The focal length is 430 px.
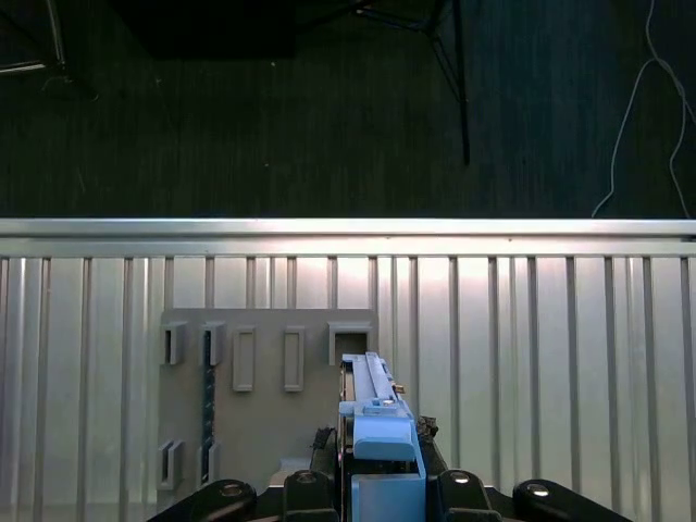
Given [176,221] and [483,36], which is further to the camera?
[483,36]

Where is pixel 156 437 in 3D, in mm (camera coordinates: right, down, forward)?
(-183, 163, 405)

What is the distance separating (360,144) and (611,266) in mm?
924

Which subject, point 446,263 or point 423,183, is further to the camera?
point 423,183

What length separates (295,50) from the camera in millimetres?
1260

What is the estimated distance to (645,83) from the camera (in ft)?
4.25

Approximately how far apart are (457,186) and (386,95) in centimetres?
33.9

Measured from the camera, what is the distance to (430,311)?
423 millimetres

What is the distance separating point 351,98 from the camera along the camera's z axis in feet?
4.13

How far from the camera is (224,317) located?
40.5cm

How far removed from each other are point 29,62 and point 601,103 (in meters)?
1.59

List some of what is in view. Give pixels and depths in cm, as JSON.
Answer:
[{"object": "grey holder plate", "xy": [262, 381], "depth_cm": 40.1}, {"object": "disk", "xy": [375, 430], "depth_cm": 12.7}]

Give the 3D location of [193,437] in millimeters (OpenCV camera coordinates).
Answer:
(-145, 160, 398)

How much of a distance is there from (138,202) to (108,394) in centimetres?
95.6

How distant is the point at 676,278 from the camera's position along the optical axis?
431 mm

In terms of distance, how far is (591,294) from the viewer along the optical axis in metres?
0.43

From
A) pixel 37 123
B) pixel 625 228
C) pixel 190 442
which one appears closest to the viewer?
pixel 190 442

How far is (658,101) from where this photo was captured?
129.4 centimetres
